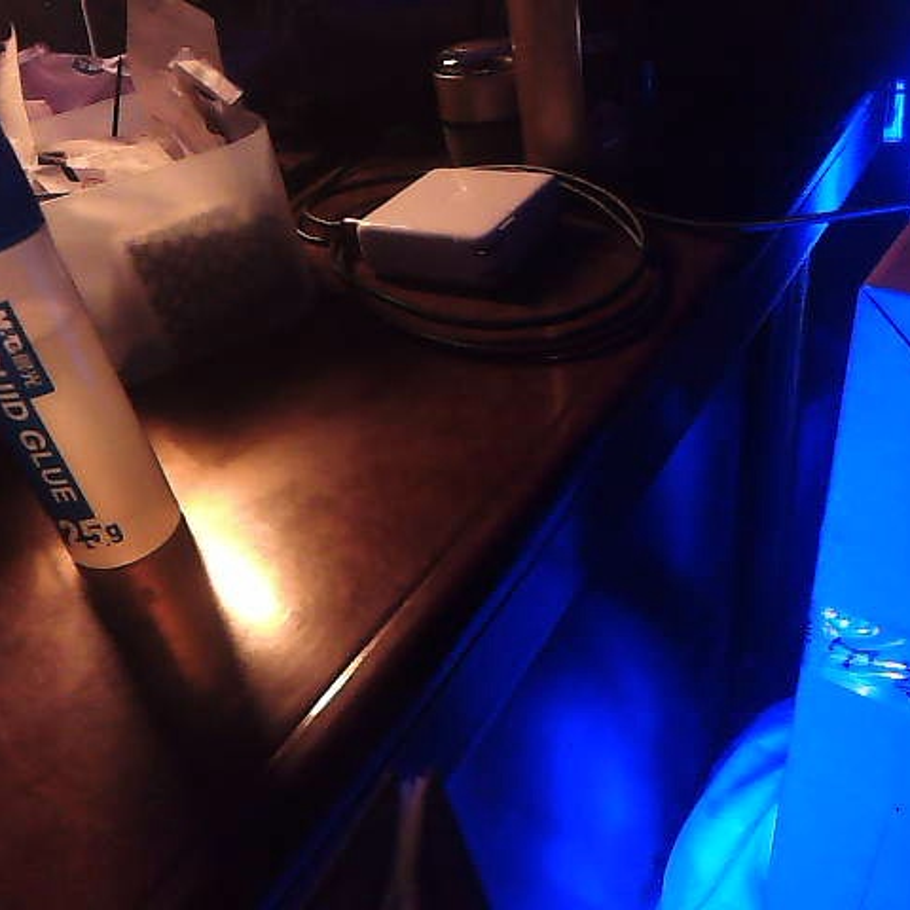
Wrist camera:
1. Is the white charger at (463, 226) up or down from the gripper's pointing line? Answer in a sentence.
For pointing at the white charger at (463, 226), the required vertical shift in the tool frame is down.
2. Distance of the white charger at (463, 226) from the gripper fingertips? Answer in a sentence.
Measured from the fingertips, the white charger at (463, 226) is 0.342 metres away.
